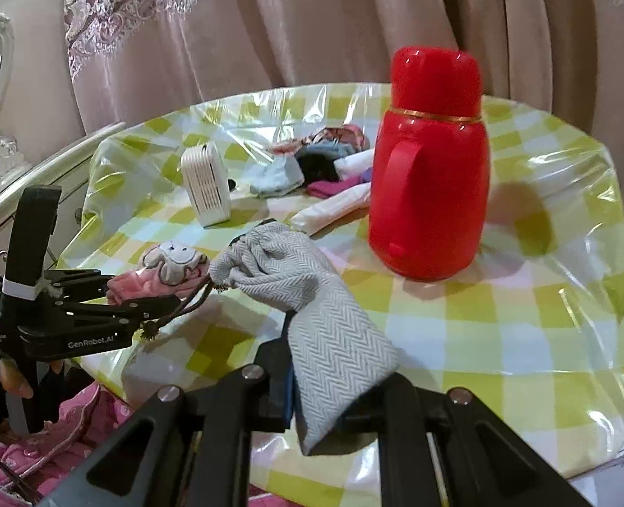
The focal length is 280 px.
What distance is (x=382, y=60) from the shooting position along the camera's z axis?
1.542 ft

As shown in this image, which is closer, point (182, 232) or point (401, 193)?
point (401, 193)

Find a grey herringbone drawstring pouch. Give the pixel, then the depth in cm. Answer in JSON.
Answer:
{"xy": [312, 308], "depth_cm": 10.0}

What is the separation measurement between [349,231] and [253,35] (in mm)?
551

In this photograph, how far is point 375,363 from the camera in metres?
0.074

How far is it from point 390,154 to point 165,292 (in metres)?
0.217

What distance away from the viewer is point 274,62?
549mm

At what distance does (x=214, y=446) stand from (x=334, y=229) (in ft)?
1.072

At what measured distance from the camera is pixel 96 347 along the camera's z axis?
122 mm

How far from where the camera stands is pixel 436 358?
0.201 m

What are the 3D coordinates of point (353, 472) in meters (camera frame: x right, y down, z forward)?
(0.028, 0.151, 0.144)

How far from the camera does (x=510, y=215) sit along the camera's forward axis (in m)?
0.302

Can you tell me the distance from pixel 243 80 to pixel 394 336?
0.657 meters

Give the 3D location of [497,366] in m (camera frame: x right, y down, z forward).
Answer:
(0.157, 0.096, 0.181)

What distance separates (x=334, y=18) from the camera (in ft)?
1.387

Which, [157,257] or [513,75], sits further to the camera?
[513,75]

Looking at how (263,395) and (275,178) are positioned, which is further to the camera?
(275,178)

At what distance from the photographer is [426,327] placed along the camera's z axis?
0.228 meters
